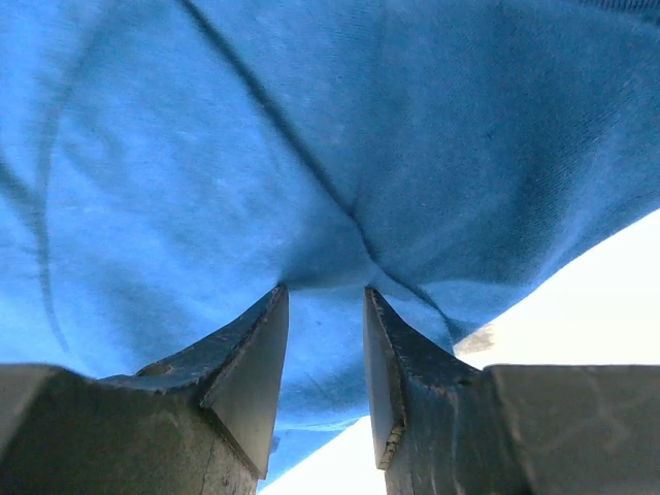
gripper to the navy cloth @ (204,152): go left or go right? Left.
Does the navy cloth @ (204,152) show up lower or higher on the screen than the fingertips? In the photo, the navy cloth @ (204,152) appears higher than the fingertips.
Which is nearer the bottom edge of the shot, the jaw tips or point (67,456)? Point (67,456) is nearer the bottom of the shot than the jaw tips.
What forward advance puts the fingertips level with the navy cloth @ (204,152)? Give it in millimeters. 11mm more.
